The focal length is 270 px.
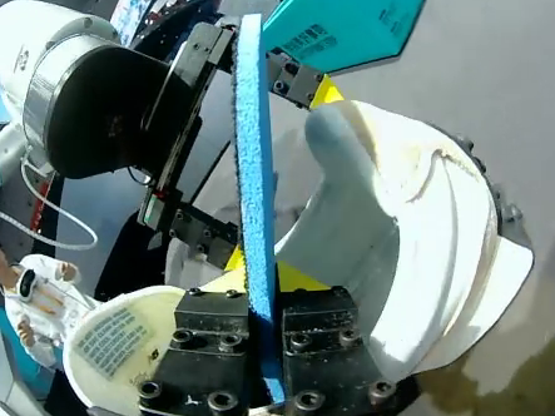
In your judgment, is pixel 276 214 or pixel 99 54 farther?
pixel 276 214

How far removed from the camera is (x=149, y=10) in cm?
440.0

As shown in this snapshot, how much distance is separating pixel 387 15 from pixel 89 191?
270.5 cm

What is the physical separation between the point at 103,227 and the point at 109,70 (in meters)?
2.743

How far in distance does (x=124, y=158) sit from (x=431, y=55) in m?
0.296

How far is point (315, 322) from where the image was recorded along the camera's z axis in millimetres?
76

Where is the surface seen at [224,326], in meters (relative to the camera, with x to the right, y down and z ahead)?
(-0.015, 0.036, 0.073)

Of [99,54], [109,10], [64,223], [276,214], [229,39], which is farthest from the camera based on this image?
[109,10]

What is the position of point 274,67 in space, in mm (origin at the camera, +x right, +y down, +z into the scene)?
(-1, -74, 126)

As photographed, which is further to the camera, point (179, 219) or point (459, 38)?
point (459, 38)

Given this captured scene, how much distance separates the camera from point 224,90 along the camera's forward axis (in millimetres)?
2269

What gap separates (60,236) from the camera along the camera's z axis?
85.92 inches

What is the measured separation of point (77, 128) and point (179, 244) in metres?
0.684

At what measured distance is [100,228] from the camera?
2247mm

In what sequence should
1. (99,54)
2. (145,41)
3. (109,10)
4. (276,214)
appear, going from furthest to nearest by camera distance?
(109,10), (145,41), (276,214), (99,54)

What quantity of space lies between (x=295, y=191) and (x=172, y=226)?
0.199 meters

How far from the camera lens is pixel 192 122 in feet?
0.464

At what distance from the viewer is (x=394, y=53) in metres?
0.267

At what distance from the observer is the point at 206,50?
0.388 ft

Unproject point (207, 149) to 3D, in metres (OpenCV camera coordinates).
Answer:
(-0.672, -0.550, 2.439)

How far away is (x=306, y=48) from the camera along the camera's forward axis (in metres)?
0.379

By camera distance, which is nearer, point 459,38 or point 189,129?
point 189,129
